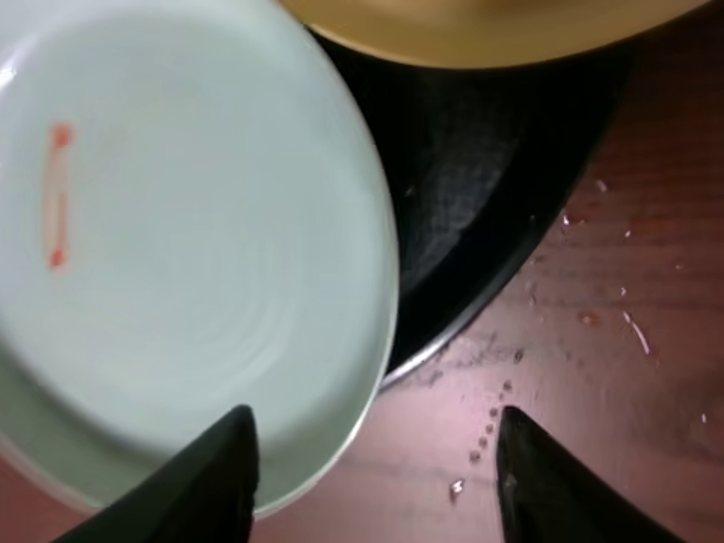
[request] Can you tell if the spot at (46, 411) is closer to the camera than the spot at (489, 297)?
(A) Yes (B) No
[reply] (B)
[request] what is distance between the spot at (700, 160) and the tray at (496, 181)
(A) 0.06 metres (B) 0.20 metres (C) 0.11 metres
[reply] (A)
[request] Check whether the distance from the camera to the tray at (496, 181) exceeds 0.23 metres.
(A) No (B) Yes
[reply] (A)
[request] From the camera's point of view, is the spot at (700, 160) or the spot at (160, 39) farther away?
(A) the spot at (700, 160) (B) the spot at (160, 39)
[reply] (B)
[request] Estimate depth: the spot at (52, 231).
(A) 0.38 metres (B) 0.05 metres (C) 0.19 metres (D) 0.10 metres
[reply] (C)
